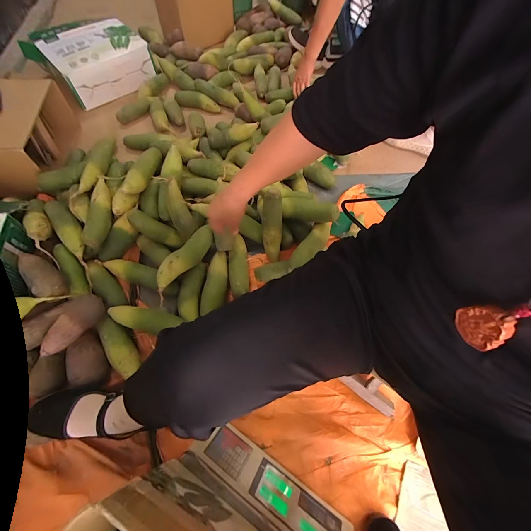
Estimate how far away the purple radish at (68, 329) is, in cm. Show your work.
Edges: (39, 350), (101, 300)
Real span ≈ 18.0 cm
Span in the image = √((101 - 39)² + (350 - 300)²) = 80 px
Focal length ≈ 260 px
Distance = focal length · real span / span in the image = 260 · 18.0 / 80 = 58.5 cm
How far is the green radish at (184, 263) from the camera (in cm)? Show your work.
Edges: (156, 283), (212, 233)
Real span ≈ 19.9 cm
Span in the image = √((212 - 156)² + (283 - 233)²) = 75 px
Distance = focal length · real span / span in the image = 260 · 19.9 / 75 = 69.0 cm
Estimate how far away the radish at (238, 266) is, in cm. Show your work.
Edges: (236, 235), (240, 296)
Real span ≈ 16.5 cm
Span in the image = √((240 - 236)² + (296 - 235)²) = 61 px
Distance = focal length · real span / span in the image = 260 · 16.5 / 61 = 70.3 cm
